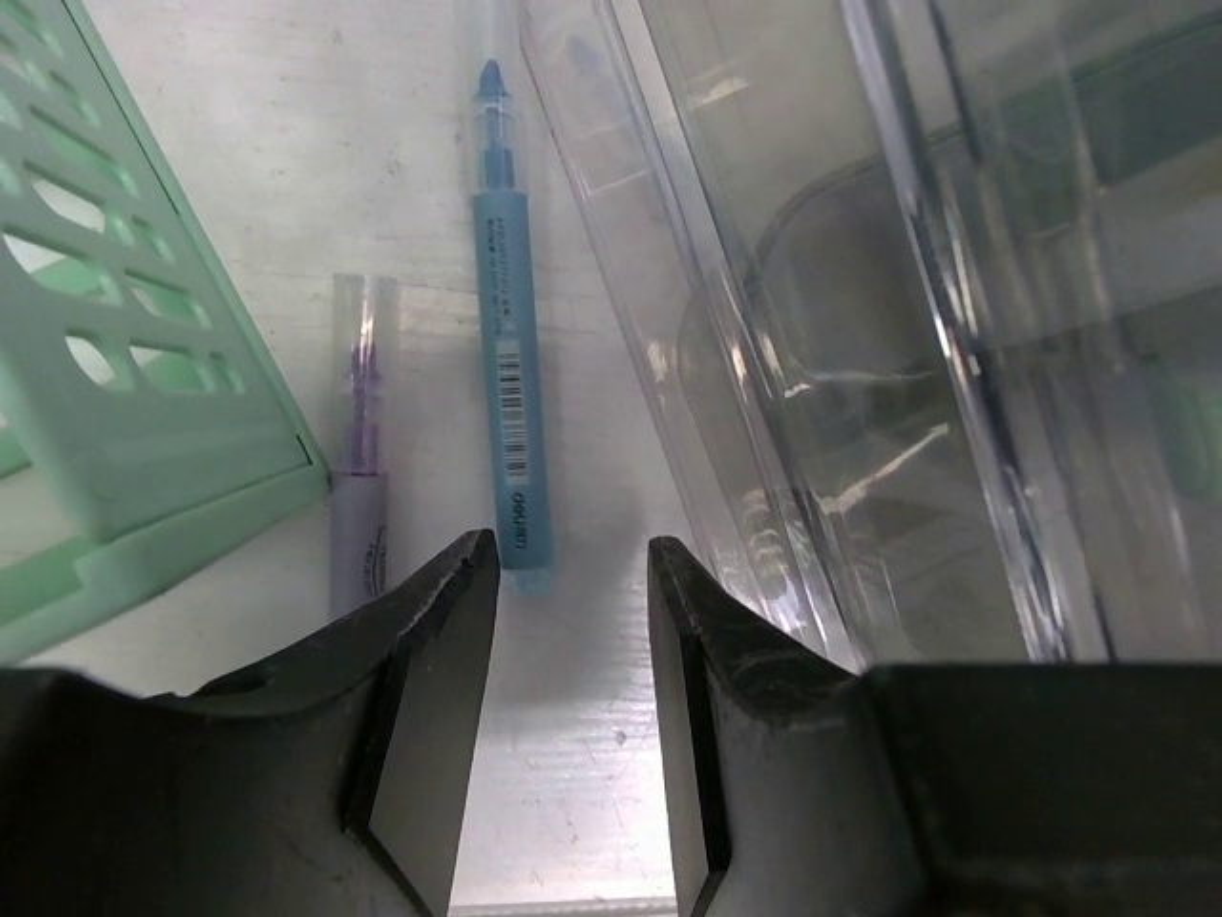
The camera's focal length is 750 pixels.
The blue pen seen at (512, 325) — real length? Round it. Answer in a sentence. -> I make the blue pen seen at (512, 325) about 0.11m.
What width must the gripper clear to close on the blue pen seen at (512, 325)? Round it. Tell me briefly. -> About 0.01m, judging by the image.
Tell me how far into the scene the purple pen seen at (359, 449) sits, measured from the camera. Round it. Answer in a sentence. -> It's roughly 0.15m from the lens.
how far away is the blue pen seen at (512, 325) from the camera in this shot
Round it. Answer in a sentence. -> It's roughly 0.15m from the lens.
